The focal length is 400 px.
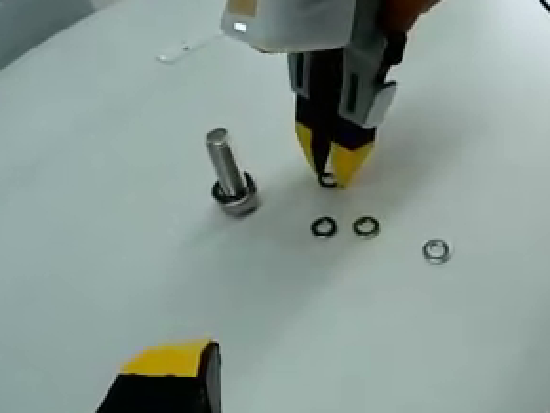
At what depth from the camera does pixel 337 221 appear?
0.940 feet

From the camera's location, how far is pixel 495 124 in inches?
12.84

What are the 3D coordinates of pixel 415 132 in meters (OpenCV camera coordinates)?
(0.125, -0.067, 0.340)

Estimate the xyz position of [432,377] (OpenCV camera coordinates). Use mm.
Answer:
(80, 96, 194)

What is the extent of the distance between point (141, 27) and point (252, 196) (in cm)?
59.6

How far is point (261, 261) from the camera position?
276mm

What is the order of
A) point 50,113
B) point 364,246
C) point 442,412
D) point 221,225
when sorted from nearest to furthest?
point 442,412 < point 364,246 < point 221,225 < point 50,113

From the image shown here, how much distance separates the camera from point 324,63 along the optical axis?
261mm

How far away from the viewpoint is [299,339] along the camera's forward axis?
0.230 metres

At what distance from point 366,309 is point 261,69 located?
1.124 ft

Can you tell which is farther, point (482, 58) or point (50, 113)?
point (50, 113)

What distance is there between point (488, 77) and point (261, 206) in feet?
0.956

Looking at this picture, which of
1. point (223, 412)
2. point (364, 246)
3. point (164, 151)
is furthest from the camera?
point (164, 151)

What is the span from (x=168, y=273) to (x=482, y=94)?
0.342 metres

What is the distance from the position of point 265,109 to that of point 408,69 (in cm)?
16.9

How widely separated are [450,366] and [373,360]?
0.043 metres

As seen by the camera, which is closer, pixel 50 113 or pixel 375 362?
pixel 375 362

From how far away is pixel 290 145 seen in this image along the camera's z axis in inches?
14.12

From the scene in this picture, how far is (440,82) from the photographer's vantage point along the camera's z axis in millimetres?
388

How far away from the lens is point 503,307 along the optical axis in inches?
8.25

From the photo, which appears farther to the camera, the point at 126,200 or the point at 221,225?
the point at 126,200

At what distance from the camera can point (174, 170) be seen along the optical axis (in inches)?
14.45

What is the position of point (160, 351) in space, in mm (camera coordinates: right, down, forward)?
(-35, 41, 109)
